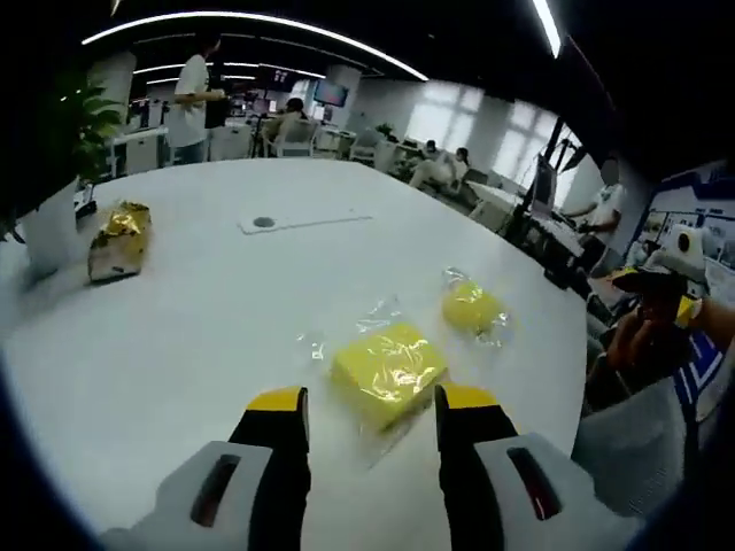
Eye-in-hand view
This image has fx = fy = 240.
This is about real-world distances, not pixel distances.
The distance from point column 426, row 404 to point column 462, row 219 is 27.6 inches.
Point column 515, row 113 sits 132.5 inches from the camera.
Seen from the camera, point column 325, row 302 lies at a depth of 11.5 inches.
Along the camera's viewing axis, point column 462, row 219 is 30.7 inches out.
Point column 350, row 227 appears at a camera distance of 19.1 inches.
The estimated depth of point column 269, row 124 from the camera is 92.0 inches.
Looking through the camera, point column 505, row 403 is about 8.9 inches away.
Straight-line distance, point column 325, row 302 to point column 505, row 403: 9.9 inches.
